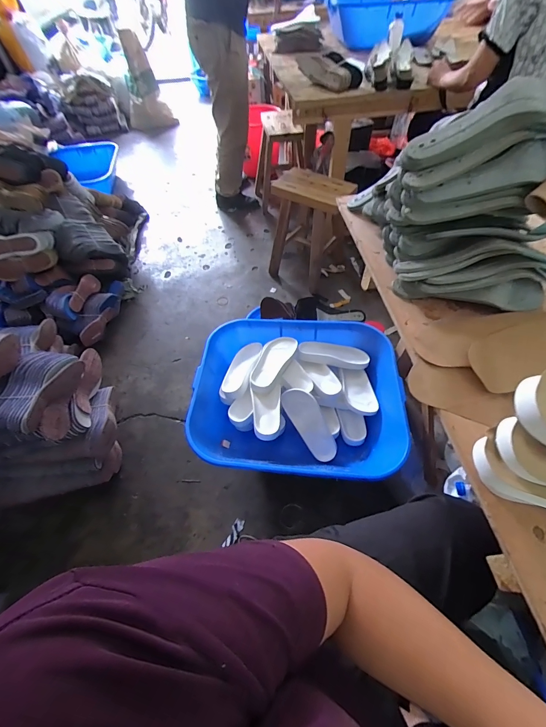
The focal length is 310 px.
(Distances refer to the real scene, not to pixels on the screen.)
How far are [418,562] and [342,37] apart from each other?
230.3 centimetres

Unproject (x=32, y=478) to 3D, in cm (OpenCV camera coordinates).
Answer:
(-74.9, 35.7, 97.1)

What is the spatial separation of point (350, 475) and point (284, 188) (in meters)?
1.194

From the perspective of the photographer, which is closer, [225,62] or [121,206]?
[225,62]

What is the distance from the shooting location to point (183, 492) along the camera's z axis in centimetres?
109.6

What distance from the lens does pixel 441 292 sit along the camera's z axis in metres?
0.545

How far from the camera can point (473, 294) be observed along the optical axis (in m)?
0.541

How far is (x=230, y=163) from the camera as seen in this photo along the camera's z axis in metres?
1.864

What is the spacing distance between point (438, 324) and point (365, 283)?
221mm

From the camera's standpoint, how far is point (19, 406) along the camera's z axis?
764 mm

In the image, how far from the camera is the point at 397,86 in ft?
4.165

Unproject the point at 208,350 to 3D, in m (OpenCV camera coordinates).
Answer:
(-0.210, -0.041, 1.019)

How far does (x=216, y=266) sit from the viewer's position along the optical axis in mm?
1765

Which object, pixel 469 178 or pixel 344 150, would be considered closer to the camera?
pixel 469 178

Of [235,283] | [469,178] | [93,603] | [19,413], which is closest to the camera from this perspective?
[93,603]

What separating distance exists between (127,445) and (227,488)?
17.14 inches

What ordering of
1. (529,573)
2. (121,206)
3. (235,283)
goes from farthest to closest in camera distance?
(121,206) → (235,283) → (529,573)

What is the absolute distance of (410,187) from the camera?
0.504m

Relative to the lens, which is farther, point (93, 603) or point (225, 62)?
point (225, 62)

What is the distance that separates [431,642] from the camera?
273 millimetres

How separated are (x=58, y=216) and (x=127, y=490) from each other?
1.307 m

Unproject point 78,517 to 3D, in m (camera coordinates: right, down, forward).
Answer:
(-0.743, 0.591, 1.195)

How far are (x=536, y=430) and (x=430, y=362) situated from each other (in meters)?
0.204
